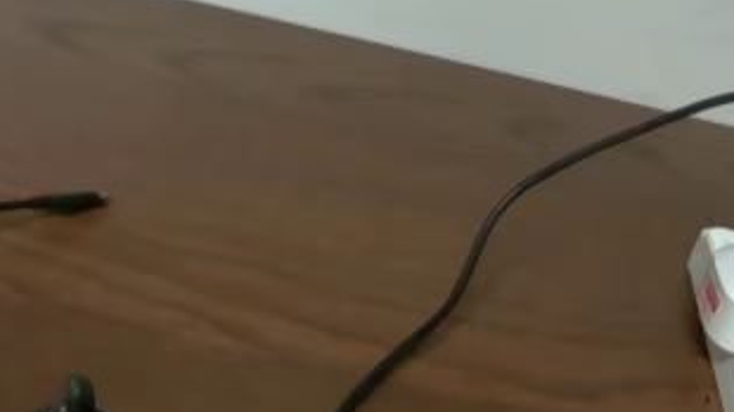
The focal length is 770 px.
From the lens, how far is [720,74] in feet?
1.86

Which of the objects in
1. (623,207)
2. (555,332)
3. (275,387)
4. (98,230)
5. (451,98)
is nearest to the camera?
(275,387)

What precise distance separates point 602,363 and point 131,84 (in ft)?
1.15

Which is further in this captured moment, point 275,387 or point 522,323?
point 522,323

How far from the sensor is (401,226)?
42.0cm

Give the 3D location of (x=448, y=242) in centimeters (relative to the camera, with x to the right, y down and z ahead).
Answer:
(4.5, 2.0, 41.1)

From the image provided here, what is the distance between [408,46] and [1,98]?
28.5 centimetres

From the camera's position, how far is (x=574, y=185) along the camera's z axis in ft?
1.55

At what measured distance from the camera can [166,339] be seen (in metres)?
0.34

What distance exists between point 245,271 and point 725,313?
22.5 centimetres

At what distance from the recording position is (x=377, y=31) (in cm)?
61.3

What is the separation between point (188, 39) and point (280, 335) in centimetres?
31.8

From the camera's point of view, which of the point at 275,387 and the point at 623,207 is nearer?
the point at 275,387

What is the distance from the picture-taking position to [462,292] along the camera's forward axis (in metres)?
0.38

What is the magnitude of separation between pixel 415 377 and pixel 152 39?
0.36 metres

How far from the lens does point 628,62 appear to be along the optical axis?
0.58 m

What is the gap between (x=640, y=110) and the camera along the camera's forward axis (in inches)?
22.75

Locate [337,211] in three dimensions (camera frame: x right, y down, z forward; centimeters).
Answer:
(-1.4, 0.3, 42.5)

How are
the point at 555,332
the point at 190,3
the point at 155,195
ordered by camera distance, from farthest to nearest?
the point at 190,3 → the point at 155,195 → the point at 555,332

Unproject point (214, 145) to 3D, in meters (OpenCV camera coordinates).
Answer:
(-0.088, -0.036, 0.469)

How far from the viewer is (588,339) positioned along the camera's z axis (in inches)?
14.07

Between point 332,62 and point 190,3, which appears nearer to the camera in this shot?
point 332,62

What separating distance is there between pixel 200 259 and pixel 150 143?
11.3cm
